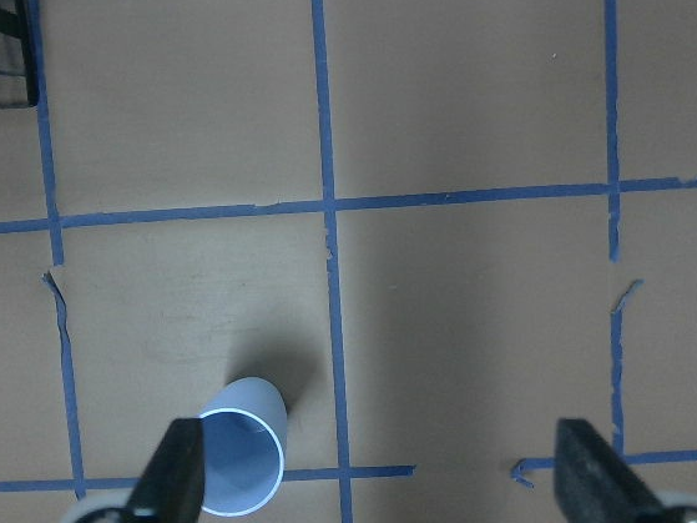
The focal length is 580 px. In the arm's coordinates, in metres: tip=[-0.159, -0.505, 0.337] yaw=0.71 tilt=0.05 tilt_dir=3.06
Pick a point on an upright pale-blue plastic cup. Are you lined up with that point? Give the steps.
Upright pale-blue plastic cup: pixel (242, 462)
Where the gripper would land: (357, 264)
Offset right in the image ≈ -0.096 m
Offset up in the image ≈ -0.161 m
Image right, in the arm's axes = (cos(yaw), sin(yaw)) = (cos(0.71), sin(0.71)) = (0.758, 0.652)
Image up, in the arm's axes = (-sin(yaw), cos(yaw)) = (-0.652, 0.758)
Move = offset right × image right + offset up × image up = -0.096 × (0.758, 0.652) + (-0.161) × (-0.652, 0.758) = (0.032, -0.185) m
Target = tip + move = (-0.159, -0.505) + (0.032, -0.185) = (-0.127, -0.690) m
Distance to move = √(0.032² + (-0.185)²) = 0.188 m
Lined up (within 0.02 m)? 0.188 ≥ 0.02, so no
